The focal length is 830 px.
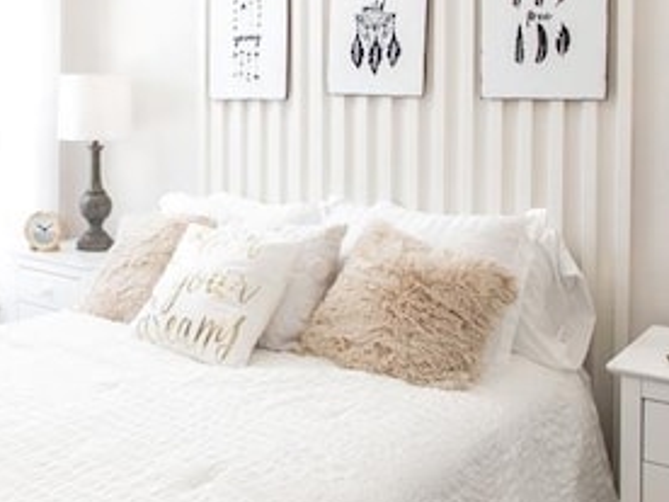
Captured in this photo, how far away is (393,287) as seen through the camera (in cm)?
229

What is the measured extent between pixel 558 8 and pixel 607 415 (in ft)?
3.92

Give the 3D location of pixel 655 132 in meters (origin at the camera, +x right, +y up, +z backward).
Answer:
(0.87, 0.35, -2.51)

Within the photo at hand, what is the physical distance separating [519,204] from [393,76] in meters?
0.58

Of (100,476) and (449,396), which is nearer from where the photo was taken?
(100,476)

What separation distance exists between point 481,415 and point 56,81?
2.36 meters

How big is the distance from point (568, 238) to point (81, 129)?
185 cm

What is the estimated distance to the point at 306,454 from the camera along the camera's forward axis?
1.71m

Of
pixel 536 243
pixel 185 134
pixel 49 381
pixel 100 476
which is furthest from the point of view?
pixel 185 134

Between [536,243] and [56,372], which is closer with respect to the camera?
[56,372]

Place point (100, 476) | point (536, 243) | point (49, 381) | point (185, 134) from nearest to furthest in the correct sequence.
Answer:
point (100, 476)
point (49, 381)
point (536, 243)
point (185, 134)

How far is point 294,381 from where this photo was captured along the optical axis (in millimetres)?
2112

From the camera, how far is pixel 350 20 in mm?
2900

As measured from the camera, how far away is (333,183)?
119 inches

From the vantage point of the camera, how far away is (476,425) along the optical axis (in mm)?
1974

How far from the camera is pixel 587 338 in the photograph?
8.29 feet

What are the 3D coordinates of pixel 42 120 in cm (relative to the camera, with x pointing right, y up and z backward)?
(-128, 57, -344)

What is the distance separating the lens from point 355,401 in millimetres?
2012

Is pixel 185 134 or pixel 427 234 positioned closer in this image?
pixel 427 234

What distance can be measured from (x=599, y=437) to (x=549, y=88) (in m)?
0.97

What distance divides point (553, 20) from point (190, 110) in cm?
149

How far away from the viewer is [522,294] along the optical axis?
8.03 feet

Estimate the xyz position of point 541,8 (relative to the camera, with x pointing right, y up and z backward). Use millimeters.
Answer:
(606, 731, -2563)
